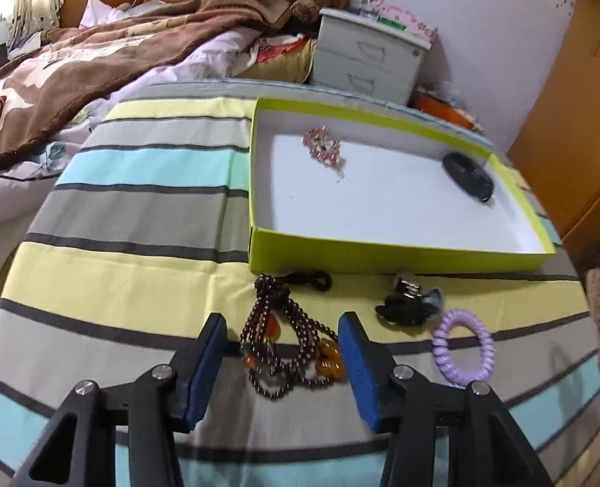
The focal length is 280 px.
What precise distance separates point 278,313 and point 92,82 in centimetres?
57.2

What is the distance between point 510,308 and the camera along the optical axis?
0.553 ft

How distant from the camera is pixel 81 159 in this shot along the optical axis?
17.5 cm

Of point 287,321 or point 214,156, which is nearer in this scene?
point 287,321

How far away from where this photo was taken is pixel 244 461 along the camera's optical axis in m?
0.09

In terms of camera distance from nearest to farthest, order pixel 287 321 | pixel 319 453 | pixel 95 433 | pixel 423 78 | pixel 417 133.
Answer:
pixel 95 433 → pixel 319 453 → pixel 287 321 → pixel 417 133 → pixel 423 78

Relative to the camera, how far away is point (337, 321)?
13.9cm

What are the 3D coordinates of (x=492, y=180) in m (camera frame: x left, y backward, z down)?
(-0.213, -0.243, -0.070)

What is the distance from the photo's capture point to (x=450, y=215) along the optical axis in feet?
0.69

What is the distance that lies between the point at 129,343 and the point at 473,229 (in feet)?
0.87

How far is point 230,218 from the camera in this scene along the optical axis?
165 millimetres

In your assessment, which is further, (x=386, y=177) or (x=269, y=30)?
(x=269, y=30)

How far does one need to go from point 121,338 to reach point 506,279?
27.8cm

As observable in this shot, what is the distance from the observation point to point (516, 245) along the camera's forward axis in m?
0.22

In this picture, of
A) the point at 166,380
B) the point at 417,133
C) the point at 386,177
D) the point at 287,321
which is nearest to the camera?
the point at 166,380

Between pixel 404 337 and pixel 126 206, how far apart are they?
0.627ft

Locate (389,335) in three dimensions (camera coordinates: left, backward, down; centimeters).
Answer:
(-5.0, -14.0, 5.0)

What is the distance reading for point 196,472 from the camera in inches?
3.18

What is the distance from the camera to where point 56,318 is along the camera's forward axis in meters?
0.10

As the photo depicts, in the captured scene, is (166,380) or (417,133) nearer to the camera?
(166,380)

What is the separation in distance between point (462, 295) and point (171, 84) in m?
0.38

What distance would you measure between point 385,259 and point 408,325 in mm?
42

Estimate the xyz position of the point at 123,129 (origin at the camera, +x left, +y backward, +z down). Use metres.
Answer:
(0.166, -0.206, -0.110)
